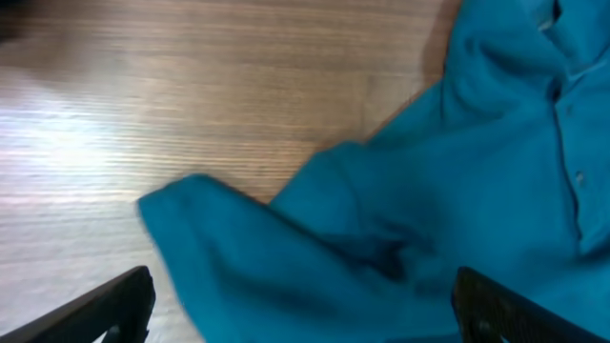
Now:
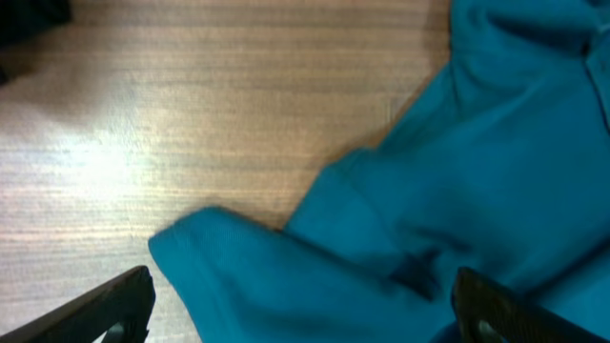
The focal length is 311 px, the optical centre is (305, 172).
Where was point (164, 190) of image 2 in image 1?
[151, 156]
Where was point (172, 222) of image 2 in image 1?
[158, 187]
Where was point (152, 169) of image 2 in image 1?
[140, 136]
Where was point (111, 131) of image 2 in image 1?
[99, 99]
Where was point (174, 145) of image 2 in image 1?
[162, 114]
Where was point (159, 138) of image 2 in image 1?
[147, 107]
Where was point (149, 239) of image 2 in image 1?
[135, 202]
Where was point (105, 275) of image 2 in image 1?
[93, 238]
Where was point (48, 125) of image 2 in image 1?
[33, 90]
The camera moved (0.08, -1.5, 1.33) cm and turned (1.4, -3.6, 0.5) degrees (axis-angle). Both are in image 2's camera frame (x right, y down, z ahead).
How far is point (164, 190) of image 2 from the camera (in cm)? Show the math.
Match in image 1: (151, 156)
Lens distortion: small
With the camera's turn undone = (151, 156) rotated by (-1.4, 3.6, -0.5) degrees = (175, 165)
Shift in y = 165 - 190 = -25 px
Pixels from centre = 165 - 172 = -7 px
Depth = (focal length × move down - pixels from centre × move ahead) / shift = (311 × (-1.5) - (-7) × 1.33) / (-25) = (-466.5 - (-9.31)) / (-25) = -457.19 / (-25) = 18.3 cm
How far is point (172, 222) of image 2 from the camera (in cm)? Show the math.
Match in image 1: (158, 187)
Lens distortion: small
With the camera's turn undone = (158, 187) rotated by (-1.4, 3.6, -0.5) degrees = (181, 195)
Shift in y = 195 - 222 = -27 px
Pixels from centre = 195 - 172 = 23 px
Depth = (focal length × move down - pixels from centre × move ahead) / shift = (311 × (-1.5) - 23 × 1.33) / (-27) = (-466.5 - 30.59) / (-27) = -497.09 / (-27) = 18.4 cm
